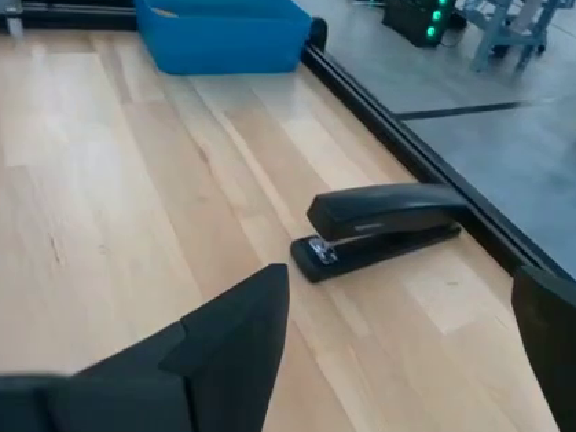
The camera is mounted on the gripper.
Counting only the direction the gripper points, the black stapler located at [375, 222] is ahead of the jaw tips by 20.6 centimetres.
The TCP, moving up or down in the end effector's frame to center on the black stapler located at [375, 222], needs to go 6.4 centimetres down.
